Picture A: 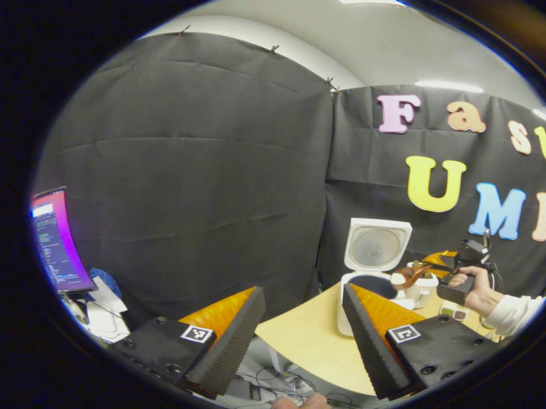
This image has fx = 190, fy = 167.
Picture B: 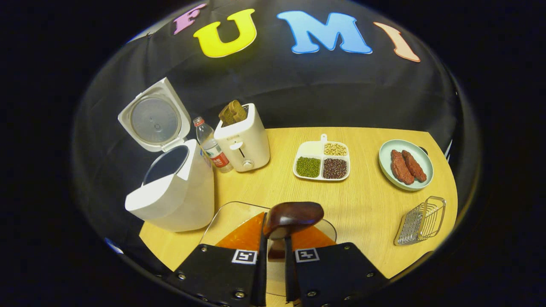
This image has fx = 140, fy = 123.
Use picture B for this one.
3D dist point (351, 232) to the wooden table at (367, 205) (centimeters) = 8.0
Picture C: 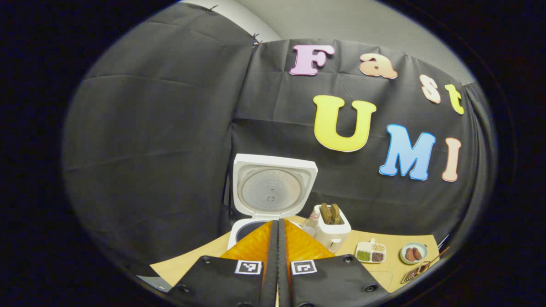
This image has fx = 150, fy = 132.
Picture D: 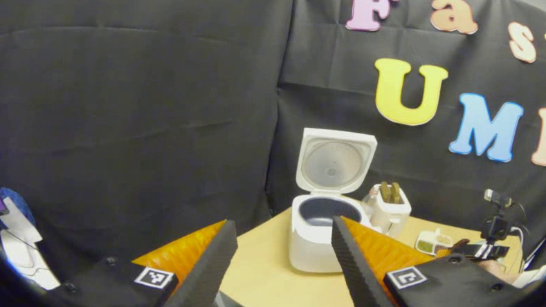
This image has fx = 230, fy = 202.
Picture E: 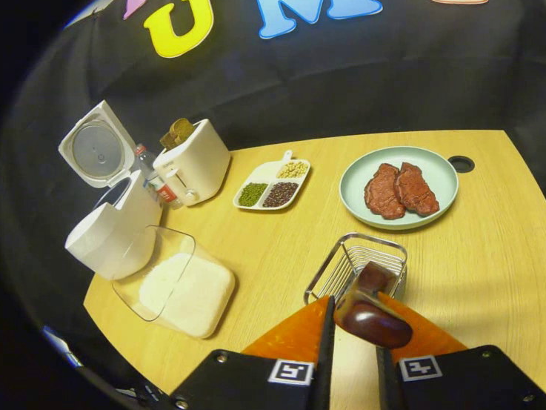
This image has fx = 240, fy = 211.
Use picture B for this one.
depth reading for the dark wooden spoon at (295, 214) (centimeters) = 7.3
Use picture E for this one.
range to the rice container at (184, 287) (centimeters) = 27.5
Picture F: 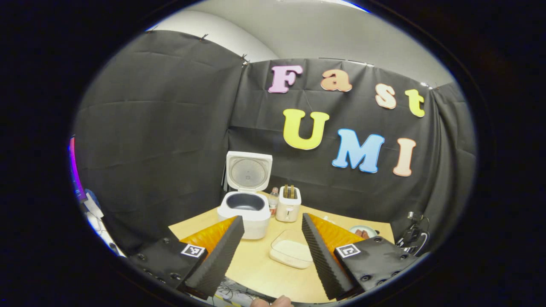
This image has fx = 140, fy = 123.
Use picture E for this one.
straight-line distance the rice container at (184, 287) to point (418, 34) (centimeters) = 72.0
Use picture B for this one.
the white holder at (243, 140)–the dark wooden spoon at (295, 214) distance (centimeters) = 27.9
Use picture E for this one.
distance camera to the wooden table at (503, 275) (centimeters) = 16.8
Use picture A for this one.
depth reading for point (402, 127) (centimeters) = 80.6
